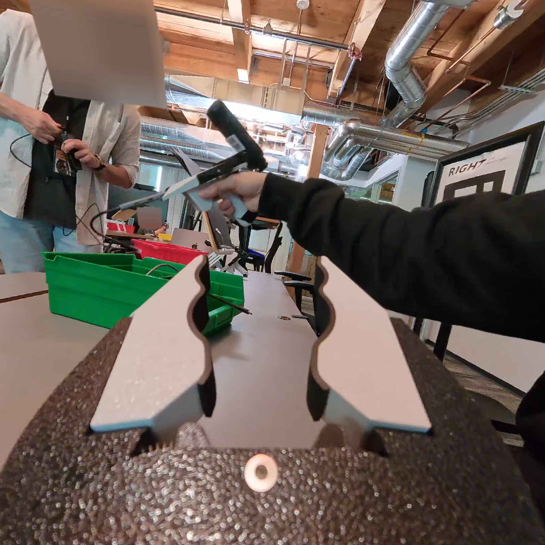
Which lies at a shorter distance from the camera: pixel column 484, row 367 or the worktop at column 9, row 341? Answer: Should be the worktop at column 9, row 341.
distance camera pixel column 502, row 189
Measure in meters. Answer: I'd say 0.58 meters.
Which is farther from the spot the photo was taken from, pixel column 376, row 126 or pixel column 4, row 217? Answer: Pixel column 376, row 126 is the more distant one.
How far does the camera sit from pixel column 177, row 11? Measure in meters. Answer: That's 2.54 meters.
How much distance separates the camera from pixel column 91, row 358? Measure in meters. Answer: That's 0.07 meters.
